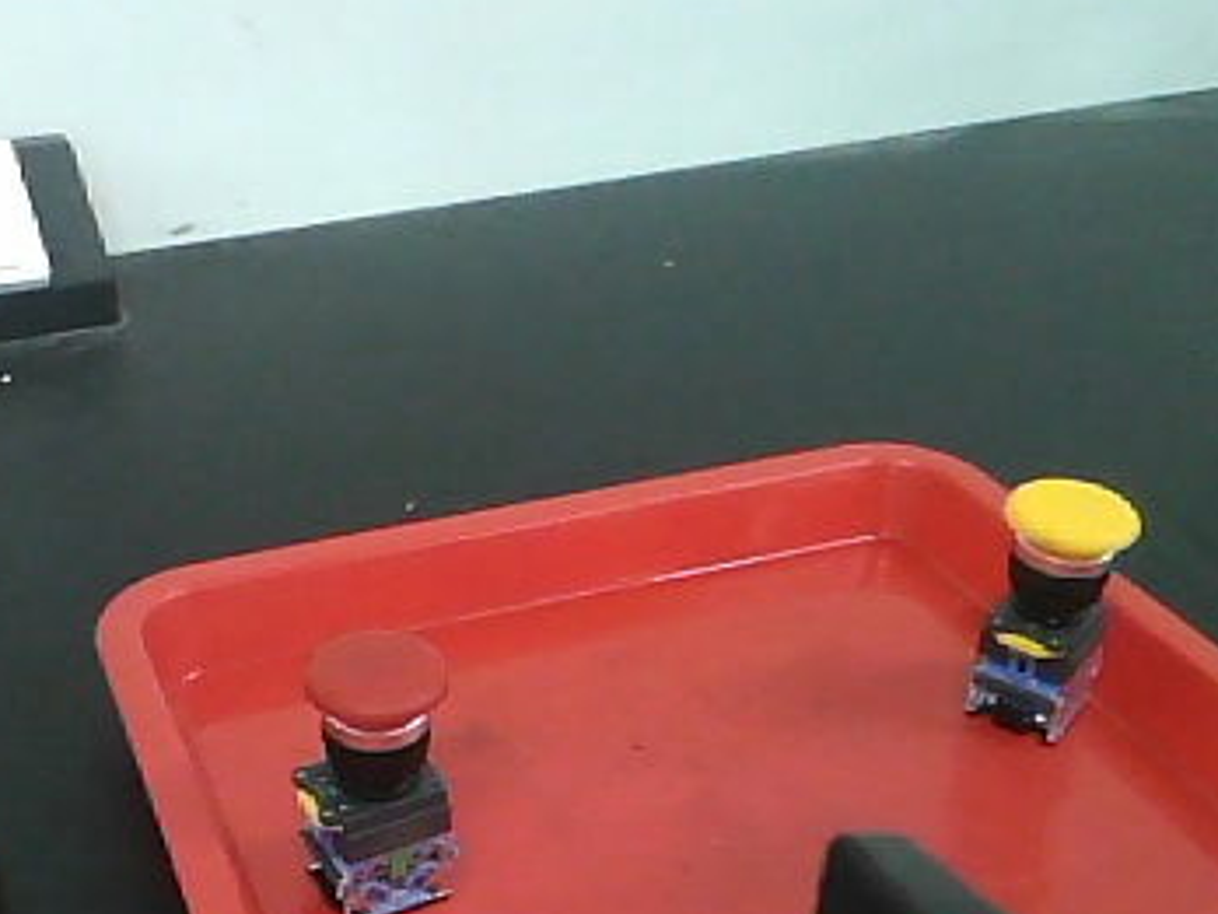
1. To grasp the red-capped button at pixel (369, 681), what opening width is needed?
0.037 m
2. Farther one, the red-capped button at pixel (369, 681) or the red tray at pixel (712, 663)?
The red tray
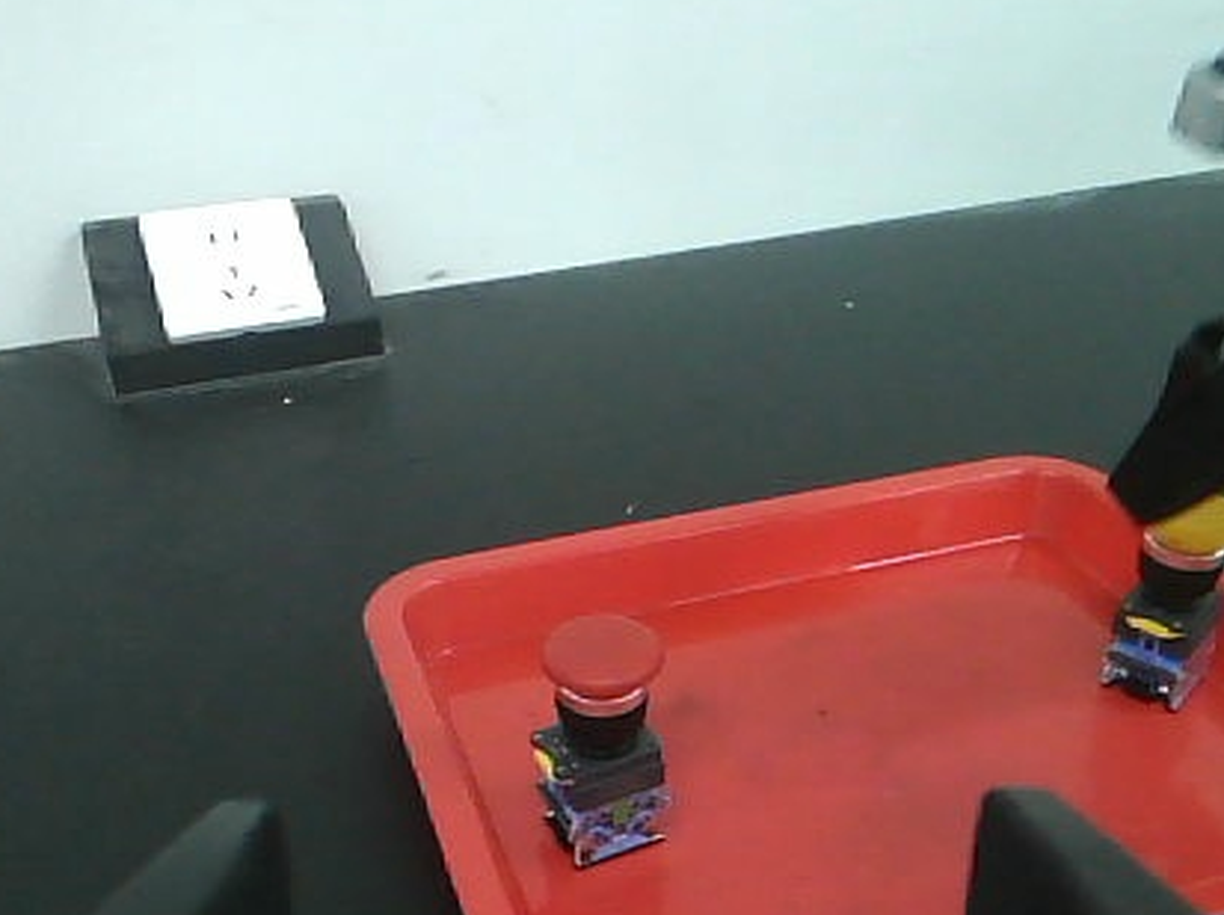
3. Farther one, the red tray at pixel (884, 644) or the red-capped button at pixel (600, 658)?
The red tray
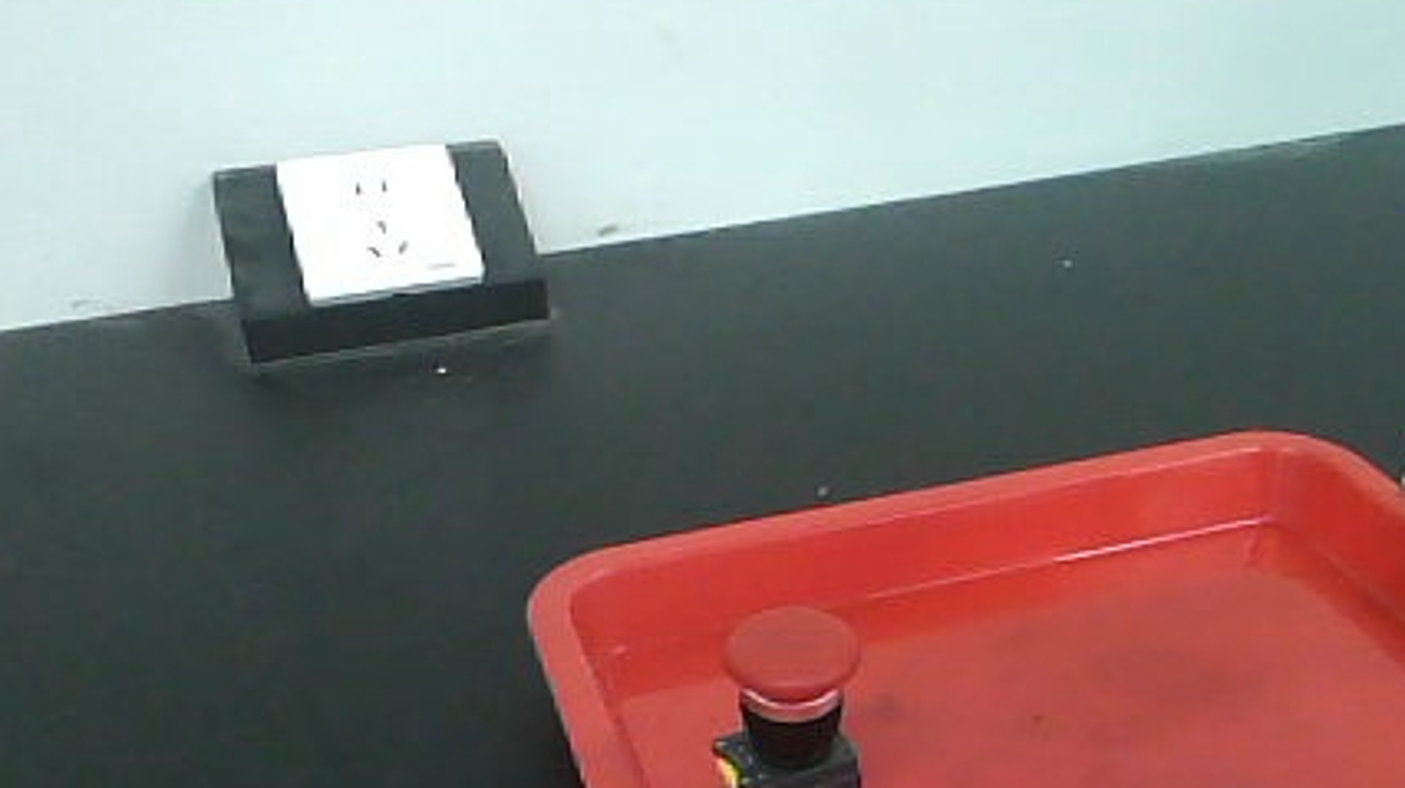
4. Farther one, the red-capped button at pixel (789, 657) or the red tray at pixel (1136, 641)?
The red tray
